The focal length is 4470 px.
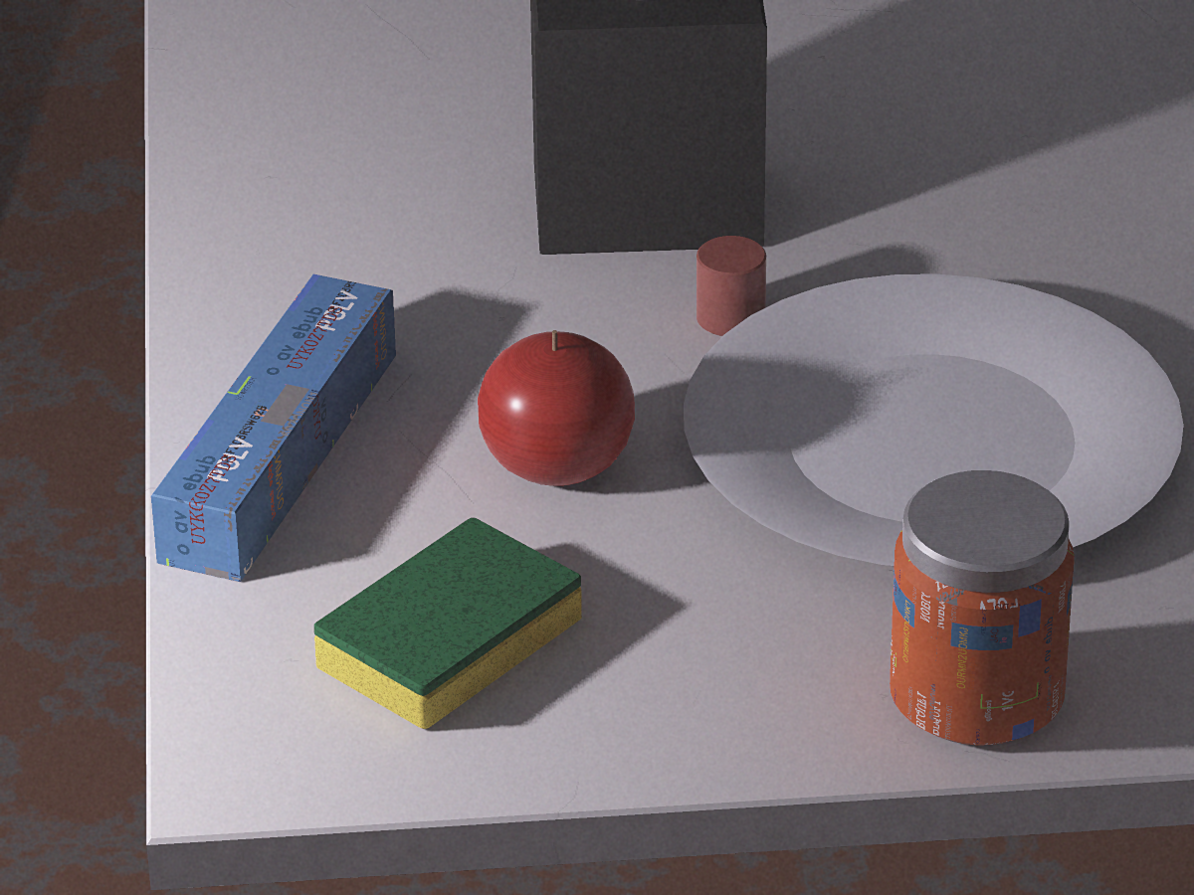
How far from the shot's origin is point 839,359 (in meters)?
2.19

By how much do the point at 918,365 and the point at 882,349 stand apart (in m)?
0.02

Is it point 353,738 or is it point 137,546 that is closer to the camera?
point 353,738

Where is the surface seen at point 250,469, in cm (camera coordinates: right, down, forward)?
(-16.0, 1.0, 206.8)

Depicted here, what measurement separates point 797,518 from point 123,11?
1967mm

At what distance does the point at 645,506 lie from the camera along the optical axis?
2.11 m

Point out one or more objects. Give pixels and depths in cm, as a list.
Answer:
- plate (926, 407): 216.4 cm
- sponge (448, 622): 200.0 cm

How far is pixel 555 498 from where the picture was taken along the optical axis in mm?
2115

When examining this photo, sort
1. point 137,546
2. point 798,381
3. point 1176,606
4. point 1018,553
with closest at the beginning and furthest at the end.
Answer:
point 1018,553 → point 1176,606 → point 798,381 → point 137,546

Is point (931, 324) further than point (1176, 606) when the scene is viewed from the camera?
Yes

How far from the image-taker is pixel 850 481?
211.7 cm

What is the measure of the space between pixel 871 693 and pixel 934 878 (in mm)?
1039

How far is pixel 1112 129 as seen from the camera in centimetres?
236.9

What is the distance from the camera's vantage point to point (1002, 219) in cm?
230.1

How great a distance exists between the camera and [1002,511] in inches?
76.26

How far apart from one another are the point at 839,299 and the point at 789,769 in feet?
1.11

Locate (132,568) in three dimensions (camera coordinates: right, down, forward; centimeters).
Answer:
(-34.2, 8.9, 329.6)

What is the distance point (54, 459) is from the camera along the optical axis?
11.170 feet
